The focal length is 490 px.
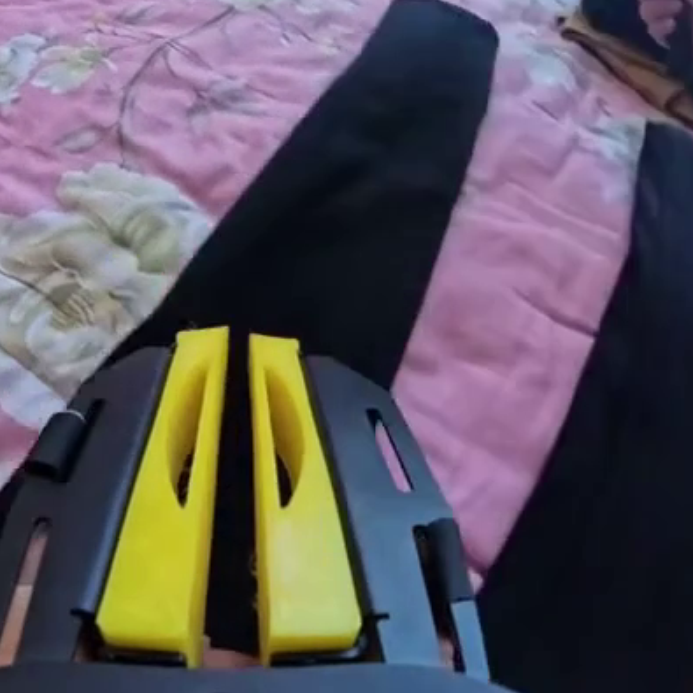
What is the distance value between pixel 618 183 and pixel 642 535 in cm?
29.9

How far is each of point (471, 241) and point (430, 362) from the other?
9.7cm

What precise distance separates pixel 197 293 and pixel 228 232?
49mm

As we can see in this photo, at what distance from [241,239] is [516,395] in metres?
0.19

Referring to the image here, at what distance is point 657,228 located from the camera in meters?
0.36

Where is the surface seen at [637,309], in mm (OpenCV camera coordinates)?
(209, -24, 326)

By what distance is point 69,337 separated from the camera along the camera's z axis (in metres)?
0.25

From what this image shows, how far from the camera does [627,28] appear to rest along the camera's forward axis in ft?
1.55

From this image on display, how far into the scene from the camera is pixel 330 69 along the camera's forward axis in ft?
1.29

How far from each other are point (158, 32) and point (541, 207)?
0.36 m

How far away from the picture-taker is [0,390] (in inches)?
9.07

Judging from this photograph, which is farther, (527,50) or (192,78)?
(527,50)

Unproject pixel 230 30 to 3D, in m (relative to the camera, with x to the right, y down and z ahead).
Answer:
(-0.096, -0.293, 0.393)

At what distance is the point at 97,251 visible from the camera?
0.897ft

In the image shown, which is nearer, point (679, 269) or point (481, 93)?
point (679, 269)

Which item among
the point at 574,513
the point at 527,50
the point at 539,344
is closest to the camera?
the point at 574,513

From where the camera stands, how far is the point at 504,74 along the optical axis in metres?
0.44

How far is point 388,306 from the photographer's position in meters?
0.29

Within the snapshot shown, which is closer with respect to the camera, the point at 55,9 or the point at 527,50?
the point at 55,9

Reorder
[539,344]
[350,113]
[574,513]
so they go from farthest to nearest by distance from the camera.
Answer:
[350,113], [539,344], [574,513]

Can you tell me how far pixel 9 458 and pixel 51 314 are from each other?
8.8 cm

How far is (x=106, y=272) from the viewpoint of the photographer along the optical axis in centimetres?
26.9

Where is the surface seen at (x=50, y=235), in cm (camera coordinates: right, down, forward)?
(-18.7, -7.1, 27.1)
